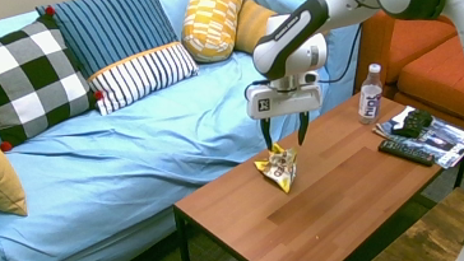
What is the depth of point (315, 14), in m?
0.981
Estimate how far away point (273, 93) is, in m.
1.274
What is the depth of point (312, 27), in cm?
99.6
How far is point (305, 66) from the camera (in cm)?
115.1
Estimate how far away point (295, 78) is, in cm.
125.5
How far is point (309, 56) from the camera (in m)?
1.142
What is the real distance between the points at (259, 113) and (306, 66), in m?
0.195
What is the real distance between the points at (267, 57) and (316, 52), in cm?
12.4
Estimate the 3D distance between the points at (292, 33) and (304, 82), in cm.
25.2
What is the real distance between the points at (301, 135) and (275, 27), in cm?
30.5
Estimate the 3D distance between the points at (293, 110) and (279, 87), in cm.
8.6
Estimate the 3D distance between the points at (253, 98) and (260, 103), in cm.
2.5
